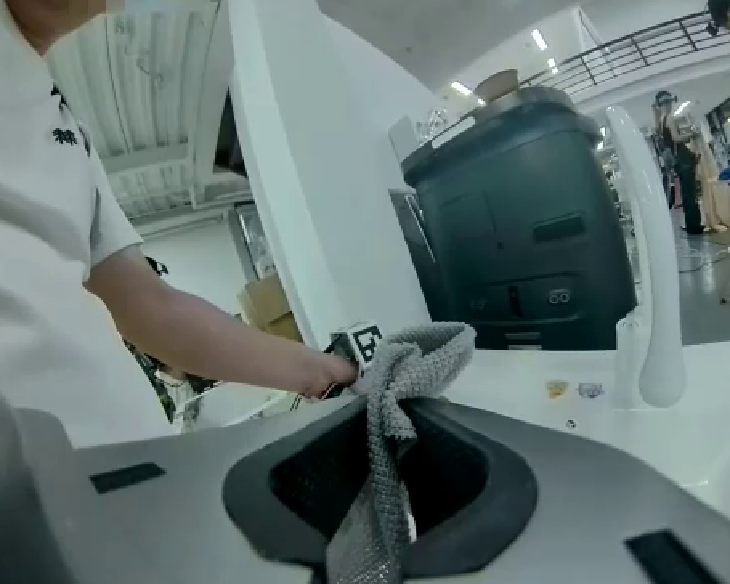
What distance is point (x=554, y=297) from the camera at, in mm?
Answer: ~491 mm
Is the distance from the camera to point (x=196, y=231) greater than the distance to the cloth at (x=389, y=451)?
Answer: Yep
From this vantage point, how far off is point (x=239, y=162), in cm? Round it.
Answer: ~248 cm
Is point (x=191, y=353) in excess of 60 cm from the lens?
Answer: Nope
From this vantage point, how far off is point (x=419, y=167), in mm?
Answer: ~627 mm
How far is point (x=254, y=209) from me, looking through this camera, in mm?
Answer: ~2134 mm
